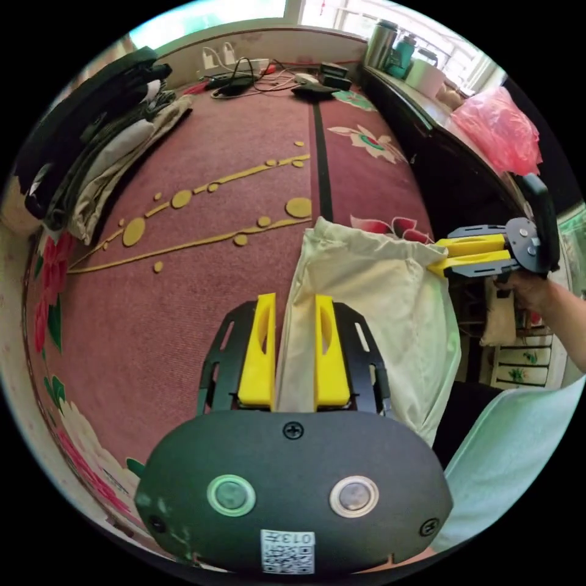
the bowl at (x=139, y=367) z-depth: no bowl in view
pixel (x=309, y=223) observed depth: 19.9 cm
the maroon bedspread at (x=182, y=263) range from camera: 18.3 cm
pixel (x=399, y=226) camera range: 21.5 cm
